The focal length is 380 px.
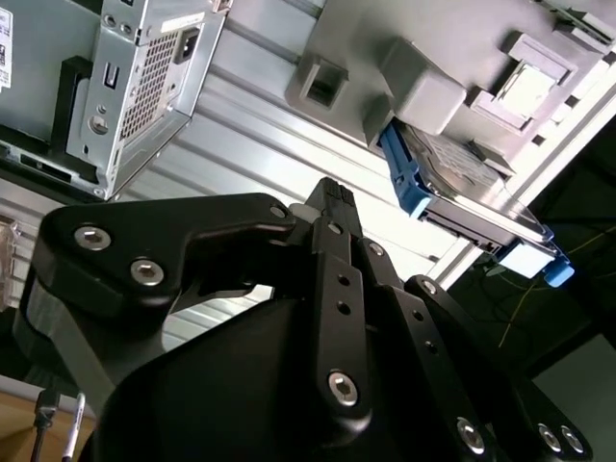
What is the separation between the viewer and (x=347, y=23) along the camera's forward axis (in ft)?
0.993

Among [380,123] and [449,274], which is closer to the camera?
[380,123]

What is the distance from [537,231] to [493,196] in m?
0.035

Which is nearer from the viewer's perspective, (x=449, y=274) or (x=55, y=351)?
(x=55, y=351)

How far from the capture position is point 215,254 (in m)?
0.098

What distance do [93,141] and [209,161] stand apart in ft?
0.630

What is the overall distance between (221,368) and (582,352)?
6.427 ft

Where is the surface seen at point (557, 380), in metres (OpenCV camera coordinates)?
(1.092, 0.658, 1.636)

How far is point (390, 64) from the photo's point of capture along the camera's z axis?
0.973 feet

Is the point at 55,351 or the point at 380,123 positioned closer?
the point at 55,351

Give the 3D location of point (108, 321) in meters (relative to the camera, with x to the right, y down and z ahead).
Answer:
(-0.036, 0.017, 0.069)

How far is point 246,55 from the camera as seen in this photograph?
0.324 meters

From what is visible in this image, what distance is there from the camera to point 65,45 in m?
0.179

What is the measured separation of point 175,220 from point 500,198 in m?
0.233

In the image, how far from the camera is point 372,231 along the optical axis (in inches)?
16.43

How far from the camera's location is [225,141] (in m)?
0.368

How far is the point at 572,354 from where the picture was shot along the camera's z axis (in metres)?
1.606

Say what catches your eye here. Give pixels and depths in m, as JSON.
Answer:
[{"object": "disk", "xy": [462, 192], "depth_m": 0.228}]
